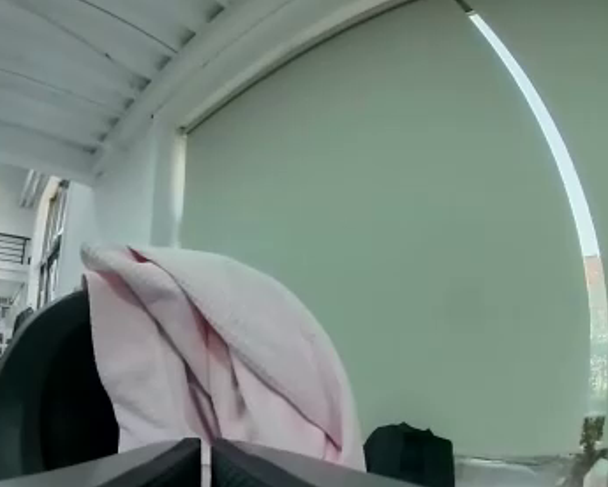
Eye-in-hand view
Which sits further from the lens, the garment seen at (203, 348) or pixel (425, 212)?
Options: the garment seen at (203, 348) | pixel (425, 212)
pixel (425, 212)
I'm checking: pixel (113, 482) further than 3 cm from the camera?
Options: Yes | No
Yes
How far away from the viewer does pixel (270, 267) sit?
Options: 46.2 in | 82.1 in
46.2 in
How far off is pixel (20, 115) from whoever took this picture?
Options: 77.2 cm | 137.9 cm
137.9 cm
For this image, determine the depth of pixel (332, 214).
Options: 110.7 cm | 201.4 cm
110.7 cm
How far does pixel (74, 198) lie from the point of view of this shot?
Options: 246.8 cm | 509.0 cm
246.8 cm
